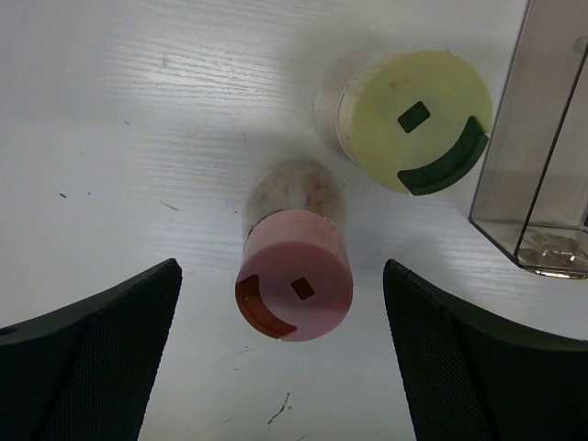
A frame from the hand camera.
measured depth of the pink bottle located at (x=294, y=288) (cm)	13.9
true distance point (x=478, y=314) to the pink bottle located at (x=294, y=288) (cm)	6.8
camera depth of point (x=478, y=314) (cm)	8.8
